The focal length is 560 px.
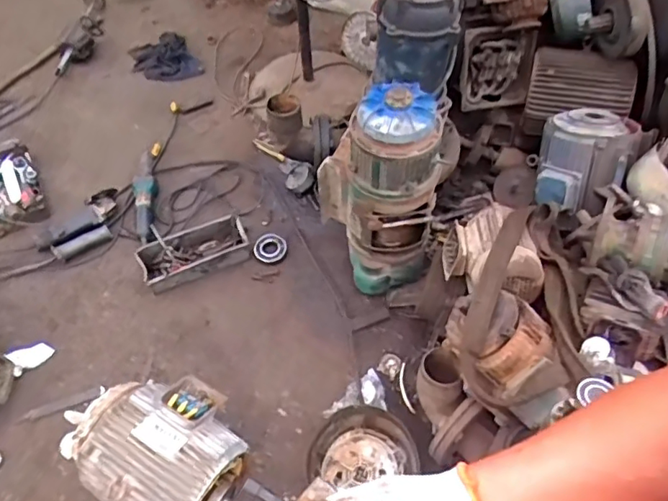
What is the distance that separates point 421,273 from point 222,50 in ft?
4.257

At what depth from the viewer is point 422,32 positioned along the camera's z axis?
1.270 meters

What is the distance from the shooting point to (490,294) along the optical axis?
115.5 centimetres

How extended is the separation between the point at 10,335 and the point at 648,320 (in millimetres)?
1550

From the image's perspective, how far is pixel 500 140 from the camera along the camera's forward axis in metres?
1.687

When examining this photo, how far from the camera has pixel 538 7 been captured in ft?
4.563

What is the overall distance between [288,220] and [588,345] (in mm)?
936

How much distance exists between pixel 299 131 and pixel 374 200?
0.438 m

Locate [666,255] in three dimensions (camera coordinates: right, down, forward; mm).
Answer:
(622, 10, 1051)

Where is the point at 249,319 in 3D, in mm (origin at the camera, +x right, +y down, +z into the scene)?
(-245, 199, 1622)

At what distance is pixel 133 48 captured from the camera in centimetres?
230.8

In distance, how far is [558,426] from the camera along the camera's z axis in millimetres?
460

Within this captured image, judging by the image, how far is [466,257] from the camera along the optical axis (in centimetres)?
127.5

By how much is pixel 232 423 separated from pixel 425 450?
0.478 metres

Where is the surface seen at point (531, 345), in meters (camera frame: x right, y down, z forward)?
(0.381, 0.184, 1.081)

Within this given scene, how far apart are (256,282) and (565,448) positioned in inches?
50.44

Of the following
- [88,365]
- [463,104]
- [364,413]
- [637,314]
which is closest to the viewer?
[637,314]

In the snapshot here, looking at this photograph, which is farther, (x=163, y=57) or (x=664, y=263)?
(x=163, y=57)

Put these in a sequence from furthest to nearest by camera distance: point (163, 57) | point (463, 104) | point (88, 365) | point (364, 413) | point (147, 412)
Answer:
point (163, 57), point (463, 104), point (88, 365), point (364, 413), point (147, 412)

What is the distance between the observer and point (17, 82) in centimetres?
208.8

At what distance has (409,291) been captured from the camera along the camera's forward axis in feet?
5.077

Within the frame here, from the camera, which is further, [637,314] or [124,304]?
[124,304]

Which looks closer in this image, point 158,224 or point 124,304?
point 124,304
